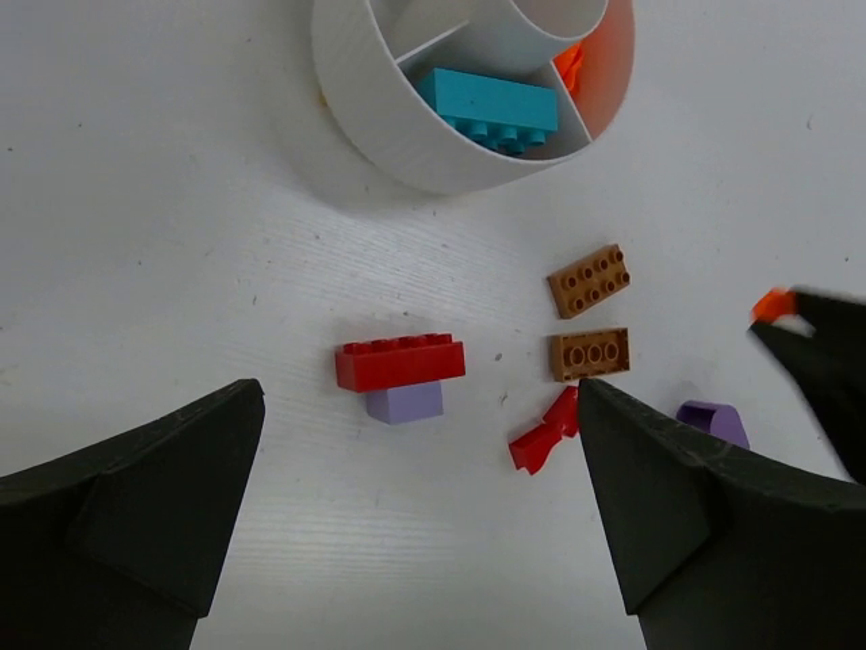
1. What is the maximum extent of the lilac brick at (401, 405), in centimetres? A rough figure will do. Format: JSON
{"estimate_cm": 4}
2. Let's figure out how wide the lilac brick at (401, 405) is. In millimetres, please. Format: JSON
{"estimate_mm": 19}
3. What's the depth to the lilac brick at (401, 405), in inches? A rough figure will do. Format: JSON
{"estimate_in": 11}
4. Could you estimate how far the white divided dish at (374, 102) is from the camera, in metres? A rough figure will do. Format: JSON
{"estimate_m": 0.23}
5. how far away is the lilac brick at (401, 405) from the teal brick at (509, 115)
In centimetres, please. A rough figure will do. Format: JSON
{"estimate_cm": 15}
